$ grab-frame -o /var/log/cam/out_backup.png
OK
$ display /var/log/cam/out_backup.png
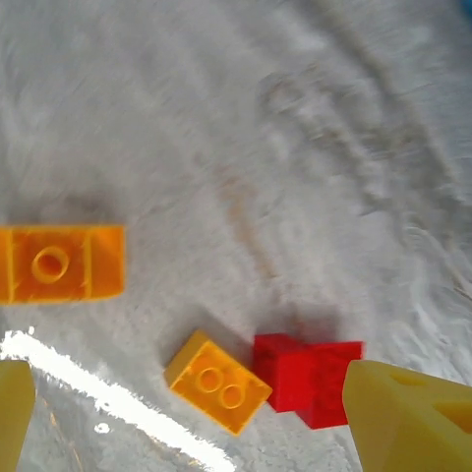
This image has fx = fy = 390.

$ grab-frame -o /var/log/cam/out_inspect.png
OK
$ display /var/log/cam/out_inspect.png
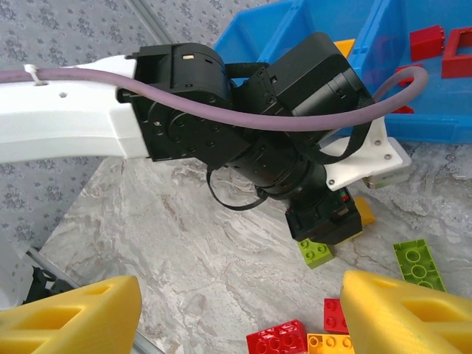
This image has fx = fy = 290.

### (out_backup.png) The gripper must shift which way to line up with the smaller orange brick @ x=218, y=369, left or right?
right

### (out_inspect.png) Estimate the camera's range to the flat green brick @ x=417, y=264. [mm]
290

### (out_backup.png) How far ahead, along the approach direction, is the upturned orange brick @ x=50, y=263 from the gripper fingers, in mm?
70

